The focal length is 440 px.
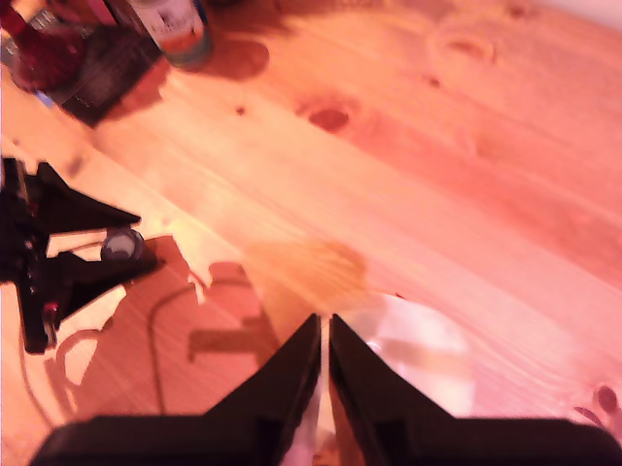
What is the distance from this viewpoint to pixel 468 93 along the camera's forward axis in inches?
16.14

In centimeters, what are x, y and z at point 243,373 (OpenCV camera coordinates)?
(-5.8, 11.1, 34.9)

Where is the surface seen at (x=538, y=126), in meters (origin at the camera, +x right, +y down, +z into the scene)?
(0.192, -0.092, 0.386)

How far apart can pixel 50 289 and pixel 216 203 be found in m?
0.161

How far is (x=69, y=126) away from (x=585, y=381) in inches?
20.73

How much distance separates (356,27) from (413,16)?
0.193ft

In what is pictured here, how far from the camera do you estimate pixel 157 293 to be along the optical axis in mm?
386

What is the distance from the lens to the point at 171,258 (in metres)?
0.397

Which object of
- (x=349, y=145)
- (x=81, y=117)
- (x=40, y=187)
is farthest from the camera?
(x=81, y=117)

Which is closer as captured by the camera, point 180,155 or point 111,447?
point 111,447

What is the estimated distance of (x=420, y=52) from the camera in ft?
1.429

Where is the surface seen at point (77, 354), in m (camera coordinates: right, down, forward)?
(-0.203, 0.104, 0.377)

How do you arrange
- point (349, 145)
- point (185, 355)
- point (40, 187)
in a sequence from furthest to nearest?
1. point (349, 145)
2. point (185, 355)
3. point (40, 187)

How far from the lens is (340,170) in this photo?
40.2 cm

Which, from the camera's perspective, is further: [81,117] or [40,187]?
[81,117]

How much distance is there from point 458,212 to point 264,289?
0.572ft

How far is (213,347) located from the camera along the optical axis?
361 mm

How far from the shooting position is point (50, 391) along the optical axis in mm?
368

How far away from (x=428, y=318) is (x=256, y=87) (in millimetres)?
284

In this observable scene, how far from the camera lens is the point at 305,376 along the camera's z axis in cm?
9.4

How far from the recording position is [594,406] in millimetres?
303

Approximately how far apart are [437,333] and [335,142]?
0.637ft
